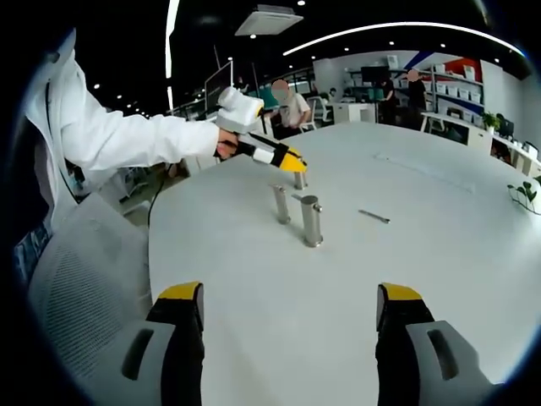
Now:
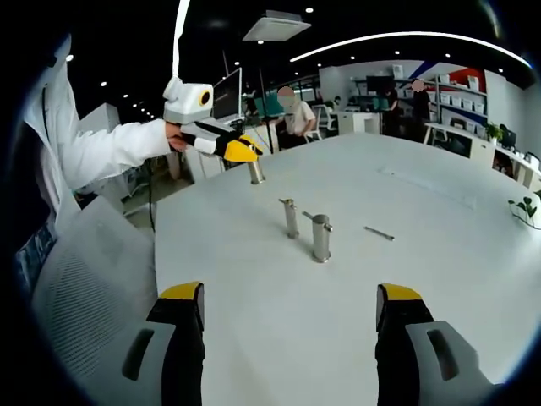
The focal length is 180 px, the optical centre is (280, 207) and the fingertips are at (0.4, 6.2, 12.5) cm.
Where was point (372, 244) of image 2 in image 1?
[367, 227]
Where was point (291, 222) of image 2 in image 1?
[281, 208]
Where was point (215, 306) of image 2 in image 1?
[213, 301]
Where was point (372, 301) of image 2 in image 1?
[371, 298]
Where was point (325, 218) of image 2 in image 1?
[314, 199]
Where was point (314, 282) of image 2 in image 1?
[308, 268]
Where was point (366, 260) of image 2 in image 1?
[360, 243]
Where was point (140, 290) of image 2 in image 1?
[138, 287]
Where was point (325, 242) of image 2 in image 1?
[315, 225]
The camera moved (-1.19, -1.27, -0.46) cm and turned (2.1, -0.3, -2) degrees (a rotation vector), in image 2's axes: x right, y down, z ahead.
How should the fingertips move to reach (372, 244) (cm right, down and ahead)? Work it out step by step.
Same point in image 1: (367, 227)
Lens distortion: too large to triangulate
Depth ≈ 23.5 cm
Right of the camera ≈ 13.4 cm
Down from the camera ≈ 5.4 cm
Offset = (right, down, depth) - fingertips = (13.4, 5.4, 23.5) - (0.4, 6.2, 12.5) = (13.0, -0.8, 11.0) cm
Between the fingers? no
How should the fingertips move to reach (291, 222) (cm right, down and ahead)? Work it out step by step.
Same point in image 1: (281, 208)
Lens distortion: small
Corrected for the turn = (281, 208) rotated by (-2.1, 0.3, 2) degrees = (282, 215)
Parallax in x = 282 - 291 = -9 px, too small to triangulate
Depth ≈ 26.3 cm
Right of the camera ≈ 1.5 cm
Down from the camera ≈ 2.3 cm
Offset = (right, down, depth) - fingertips = (1.5, 2.3, 26.3) - (0.4, 6.2, 12.5) = (1.1, -3.9, 13.8) cm
Between the fingers? no
